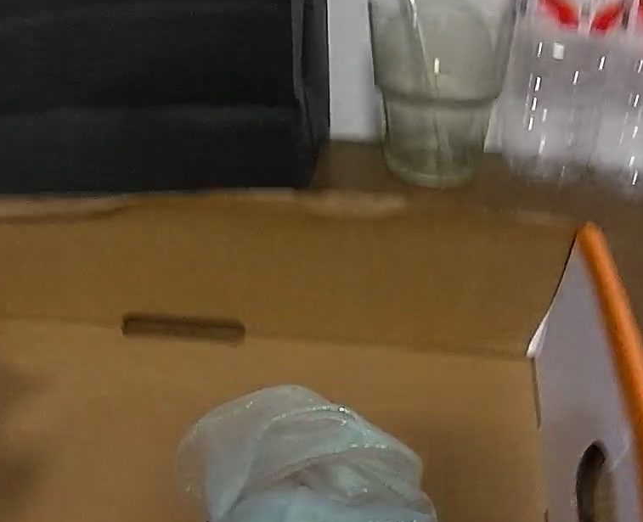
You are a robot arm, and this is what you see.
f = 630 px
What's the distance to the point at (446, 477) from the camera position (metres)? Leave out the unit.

0.219

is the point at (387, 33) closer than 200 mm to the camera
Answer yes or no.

no

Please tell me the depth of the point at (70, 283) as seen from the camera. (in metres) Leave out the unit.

0.277

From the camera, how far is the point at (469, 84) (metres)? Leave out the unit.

0.374

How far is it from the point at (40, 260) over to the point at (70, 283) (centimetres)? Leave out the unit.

1.8

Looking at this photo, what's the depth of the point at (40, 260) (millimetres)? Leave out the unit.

270

